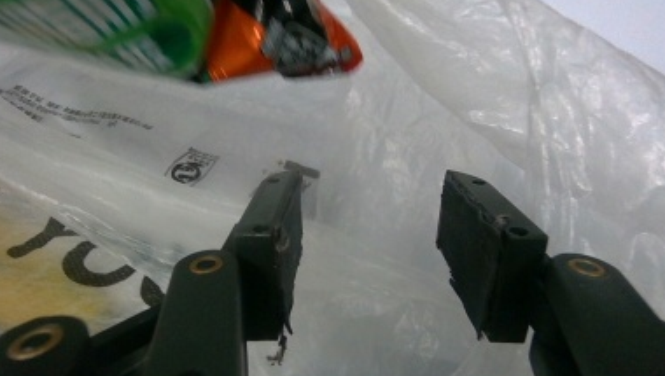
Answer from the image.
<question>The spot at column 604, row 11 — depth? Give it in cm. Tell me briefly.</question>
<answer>About 22.6 centimetres from the camera.</answer>
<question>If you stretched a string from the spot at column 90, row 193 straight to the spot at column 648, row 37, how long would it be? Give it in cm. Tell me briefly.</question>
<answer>Around 30.0 centimetres.</answer>
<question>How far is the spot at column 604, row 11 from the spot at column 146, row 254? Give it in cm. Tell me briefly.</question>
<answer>That's roughly 28.4 centimetres.</answer>
